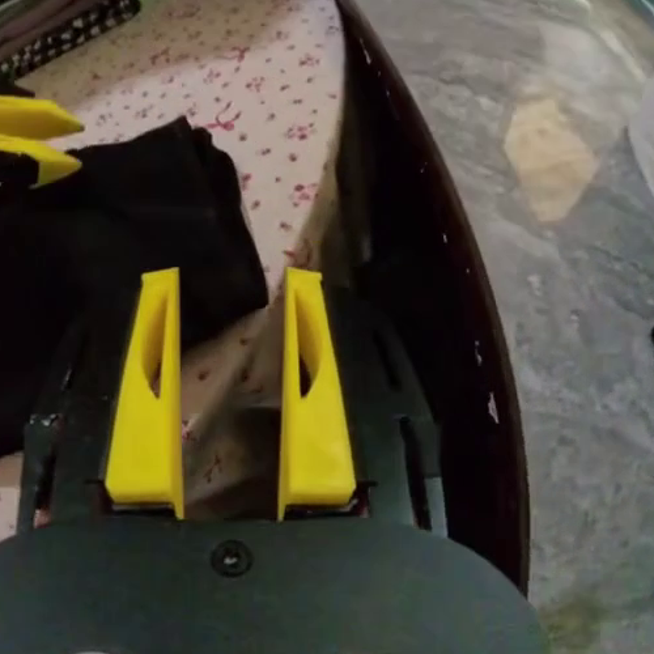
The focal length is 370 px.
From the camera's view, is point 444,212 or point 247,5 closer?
point 444,212

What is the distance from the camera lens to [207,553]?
1.89 inches

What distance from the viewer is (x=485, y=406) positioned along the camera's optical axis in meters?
0.181

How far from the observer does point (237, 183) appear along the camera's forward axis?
0.660ft

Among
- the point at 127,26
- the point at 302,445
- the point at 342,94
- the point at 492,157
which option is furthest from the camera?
the point at 127,26

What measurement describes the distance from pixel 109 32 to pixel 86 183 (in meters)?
0.324

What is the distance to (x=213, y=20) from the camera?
26.8 centimetres

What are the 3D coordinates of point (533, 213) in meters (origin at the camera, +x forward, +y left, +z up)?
(0.158, -0.100, 0.048)

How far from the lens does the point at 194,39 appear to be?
26.1 centimetres

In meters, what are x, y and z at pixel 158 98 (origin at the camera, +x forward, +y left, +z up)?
(0.241, 0.131, 0.189)

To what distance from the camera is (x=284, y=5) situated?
263 mm

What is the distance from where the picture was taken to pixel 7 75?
28.2 centimetres

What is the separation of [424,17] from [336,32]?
82 millimetres

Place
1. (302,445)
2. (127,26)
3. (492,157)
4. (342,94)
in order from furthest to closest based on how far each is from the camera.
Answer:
(127,26) > (342,94) > (492,157) > (302,445)

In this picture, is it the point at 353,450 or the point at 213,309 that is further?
the point at 213,309

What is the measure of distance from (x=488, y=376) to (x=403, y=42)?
204mm

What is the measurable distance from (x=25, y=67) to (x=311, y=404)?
21.96 inches

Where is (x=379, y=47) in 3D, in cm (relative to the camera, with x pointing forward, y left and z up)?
(19.9, -4.6, 17.7)

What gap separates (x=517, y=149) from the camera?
0.548ft

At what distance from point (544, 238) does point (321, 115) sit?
0.158 m

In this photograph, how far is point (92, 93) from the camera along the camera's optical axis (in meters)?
0.256

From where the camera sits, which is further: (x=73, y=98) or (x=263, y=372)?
(x=73, y=98)

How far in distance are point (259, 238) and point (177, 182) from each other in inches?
2.20
